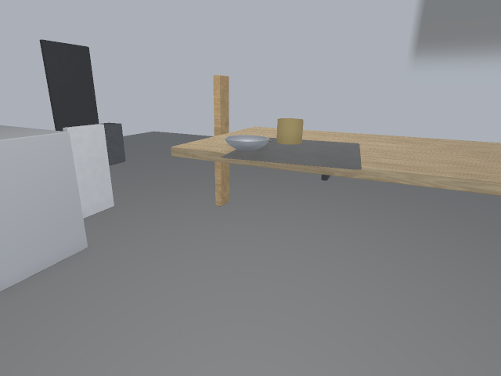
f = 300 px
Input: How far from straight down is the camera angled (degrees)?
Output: 72
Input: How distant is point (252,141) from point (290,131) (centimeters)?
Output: 21
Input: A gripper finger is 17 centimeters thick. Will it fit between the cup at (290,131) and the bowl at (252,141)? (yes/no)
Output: No.
